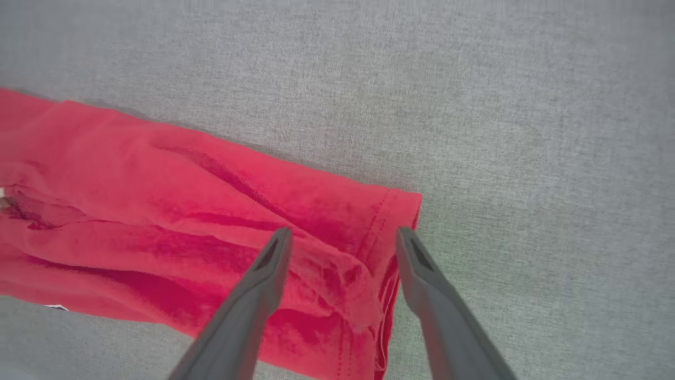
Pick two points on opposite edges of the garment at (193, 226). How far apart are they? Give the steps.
Physical span: about 11.0 cm
Edges: (167, 325), (217, 138)
Span in pixels = sqrt((217 - 167)^2 + (325 - 138)^2) = 194 px
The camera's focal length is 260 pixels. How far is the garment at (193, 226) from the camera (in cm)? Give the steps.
Distance = focal length * physical span / span in pixels = 260 * 11.0 / 194 = 14.7 cm
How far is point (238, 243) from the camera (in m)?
0.133
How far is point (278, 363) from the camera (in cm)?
13.5
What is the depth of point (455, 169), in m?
0.149
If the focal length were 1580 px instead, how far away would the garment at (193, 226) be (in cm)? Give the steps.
Distance = focal length * physical span / span in pixels = 1580 * 11.0 / 194 = 89.6 cm
